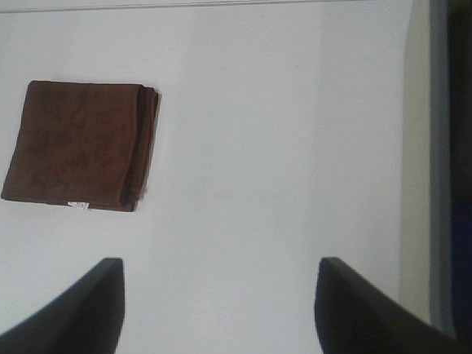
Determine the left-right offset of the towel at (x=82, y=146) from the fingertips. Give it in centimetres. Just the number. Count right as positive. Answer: -15.4
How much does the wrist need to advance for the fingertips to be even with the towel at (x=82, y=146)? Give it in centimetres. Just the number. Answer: 36.6
